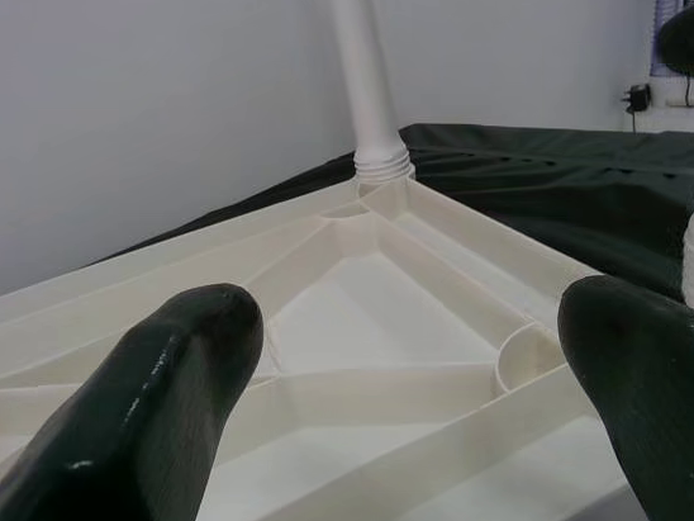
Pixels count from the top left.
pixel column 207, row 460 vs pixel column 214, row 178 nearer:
pixel column 207, row 460
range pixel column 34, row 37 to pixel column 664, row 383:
21.3 inches
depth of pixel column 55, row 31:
18.3 inches
